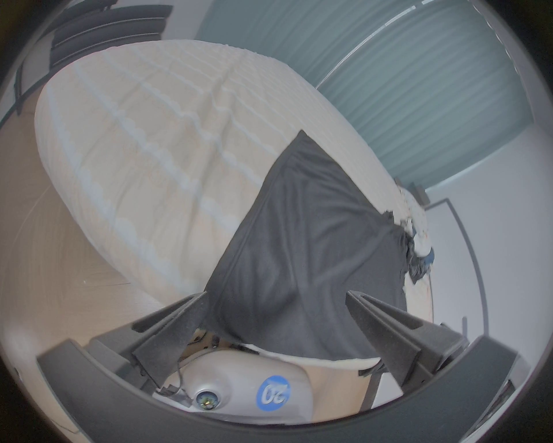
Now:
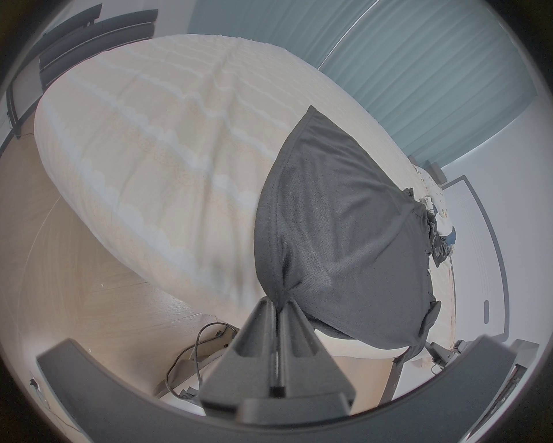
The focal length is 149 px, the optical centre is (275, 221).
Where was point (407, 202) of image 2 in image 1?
[385, 224]
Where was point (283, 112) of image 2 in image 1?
[273, 136]
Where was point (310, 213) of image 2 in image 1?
[284, 237]
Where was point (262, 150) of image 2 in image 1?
[247, 176]
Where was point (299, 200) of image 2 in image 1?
[276, 224]
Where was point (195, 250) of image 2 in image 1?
[180, 263]
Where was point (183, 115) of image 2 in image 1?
[179, 135]
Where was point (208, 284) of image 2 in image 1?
[190, 294]
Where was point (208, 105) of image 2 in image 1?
[203, 127]
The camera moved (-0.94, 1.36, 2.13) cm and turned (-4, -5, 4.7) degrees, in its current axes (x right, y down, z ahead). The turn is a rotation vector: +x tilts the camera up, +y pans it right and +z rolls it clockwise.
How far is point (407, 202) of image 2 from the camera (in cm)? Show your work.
Same point in image 1: (385, 224)
Lens distortion: too large to triangulate
Estimated depth ≈ 34.2 cm
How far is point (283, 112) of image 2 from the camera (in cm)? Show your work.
Same point in image 1: (273, 136)
Lens distortion: too large to triangulate
Estimated depth ≈ 23.0 cm
